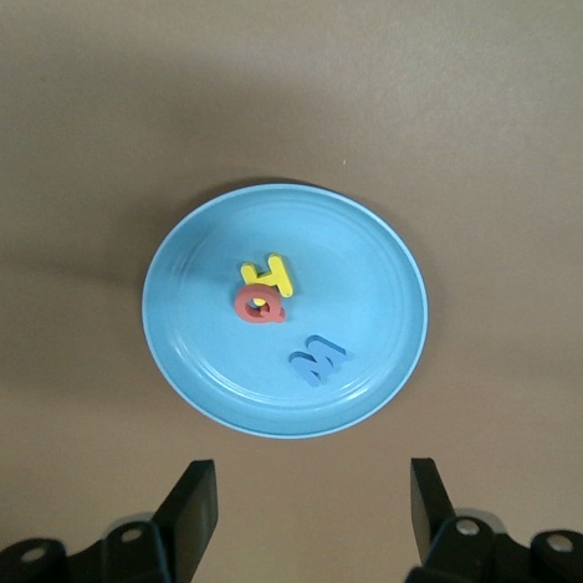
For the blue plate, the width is 19.4 centimetres.
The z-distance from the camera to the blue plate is 35.5 centimetres.
